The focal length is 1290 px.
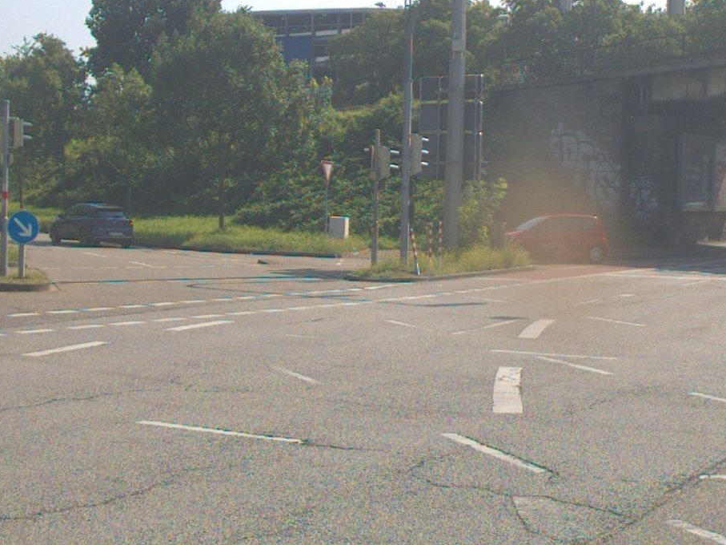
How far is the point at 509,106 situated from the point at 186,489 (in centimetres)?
4968

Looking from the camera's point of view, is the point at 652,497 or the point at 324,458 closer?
the point at 652,497

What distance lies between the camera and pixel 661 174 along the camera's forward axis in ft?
156

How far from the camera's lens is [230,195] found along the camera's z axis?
60836 mm

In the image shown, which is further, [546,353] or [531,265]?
[531,265]

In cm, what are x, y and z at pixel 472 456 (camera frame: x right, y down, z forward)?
(73, 116, 865)

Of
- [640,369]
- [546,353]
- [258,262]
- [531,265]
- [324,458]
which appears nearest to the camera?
[324,458]

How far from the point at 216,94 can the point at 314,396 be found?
1472 inches

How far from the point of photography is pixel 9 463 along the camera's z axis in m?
8.45

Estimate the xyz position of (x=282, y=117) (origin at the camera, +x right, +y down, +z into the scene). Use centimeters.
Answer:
(-307, -565, 4934)

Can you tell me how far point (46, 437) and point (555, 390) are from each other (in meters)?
4.71

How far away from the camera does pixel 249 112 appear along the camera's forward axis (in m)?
49.2

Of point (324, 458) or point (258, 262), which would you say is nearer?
point (324, 458)

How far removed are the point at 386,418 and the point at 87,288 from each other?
16003mm

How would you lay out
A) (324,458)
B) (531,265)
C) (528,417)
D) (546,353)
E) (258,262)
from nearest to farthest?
1. (324,458)
2. (528,417)
3. (546,353)
4. (531,265)
5. (258,262)

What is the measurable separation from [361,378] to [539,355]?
3.05m

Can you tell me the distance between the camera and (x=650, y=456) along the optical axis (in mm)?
8624

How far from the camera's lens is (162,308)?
2082cm

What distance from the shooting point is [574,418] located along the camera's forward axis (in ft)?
33.9

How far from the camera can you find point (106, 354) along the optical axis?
14.7 metres

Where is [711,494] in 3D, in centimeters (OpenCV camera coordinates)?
(200, 121, 743)

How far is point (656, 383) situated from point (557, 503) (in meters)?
5.50

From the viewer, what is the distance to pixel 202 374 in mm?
12879
